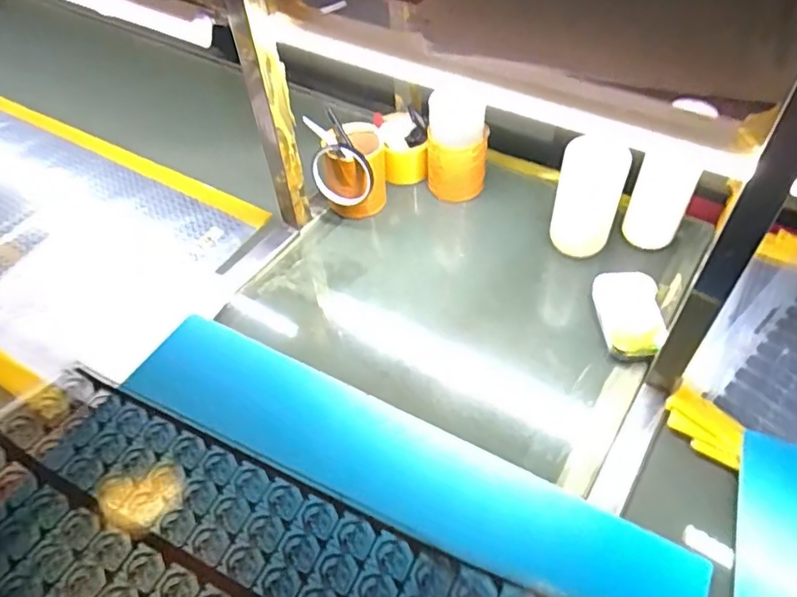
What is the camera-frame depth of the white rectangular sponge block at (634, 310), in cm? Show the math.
Opposite edges: (629, 271), (629, 359)
True size across the view ~ 10.2 cm
Size in pixels = 359 - 271 = 88 px
Focal length ~ 580 px
Depth = focal length * true size / size in pixels = 580 * 10.2 / 88 = 67.2 cm
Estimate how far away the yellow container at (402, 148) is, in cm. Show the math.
Opposite edges: (397, 112), (410, 185)
True size across the view ~ 11.1 cm
Size in pixels = sqrt((410 - 397)**2 + (185 - 112)**2) = 74 px
Depth = focal length * true size / size in pixels = 580 * 11.1 / 74 = 87.0 cm
